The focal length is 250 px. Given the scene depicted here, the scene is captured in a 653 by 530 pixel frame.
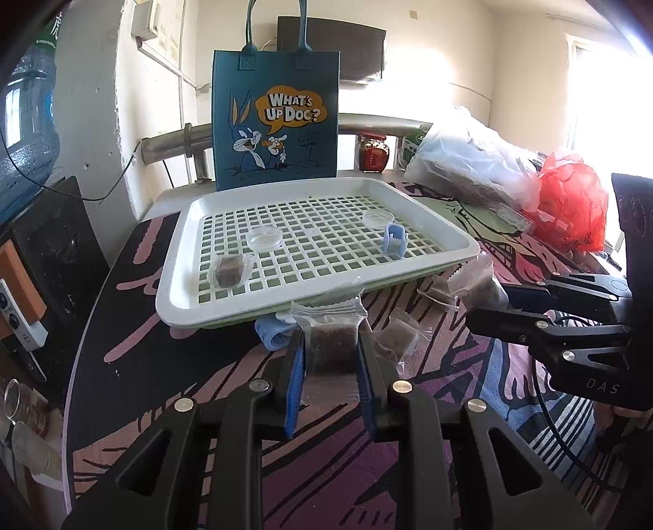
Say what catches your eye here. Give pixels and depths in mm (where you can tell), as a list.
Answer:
- white gridded plastic tray (176, 302): 164 mm
- red plastic bag (571, 204)
- teal cartoon-rabbit tote bag (278, 122): 424 mm
- cartoon-print tablecloth (204, 391): 140 mm

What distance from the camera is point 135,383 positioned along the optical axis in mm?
132

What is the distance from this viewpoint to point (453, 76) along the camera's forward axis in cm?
145.8

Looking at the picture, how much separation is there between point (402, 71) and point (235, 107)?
5.588ft

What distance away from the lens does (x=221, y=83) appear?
1.071 ft

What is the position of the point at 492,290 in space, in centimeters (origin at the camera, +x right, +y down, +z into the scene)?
(10.2, 1.0, 13.2)

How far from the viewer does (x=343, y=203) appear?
37.0 centimetres

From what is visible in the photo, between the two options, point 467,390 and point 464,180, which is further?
point 464,180

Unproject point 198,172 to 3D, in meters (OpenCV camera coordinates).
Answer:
(-0.299, -0.233, 0.492)

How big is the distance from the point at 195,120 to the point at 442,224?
4.794 feet

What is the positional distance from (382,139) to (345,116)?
11.3cm

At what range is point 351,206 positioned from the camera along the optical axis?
36.1 centimetres

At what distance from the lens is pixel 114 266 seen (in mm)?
239

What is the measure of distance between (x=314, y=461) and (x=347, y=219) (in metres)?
0.278

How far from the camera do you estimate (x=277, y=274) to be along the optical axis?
225 mm

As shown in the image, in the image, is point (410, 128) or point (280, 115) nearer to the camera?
point (280, 115)

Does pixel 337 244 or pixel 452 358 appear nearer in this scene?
pixel 452 358

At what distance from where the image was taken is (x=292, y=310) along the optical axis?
116 mm
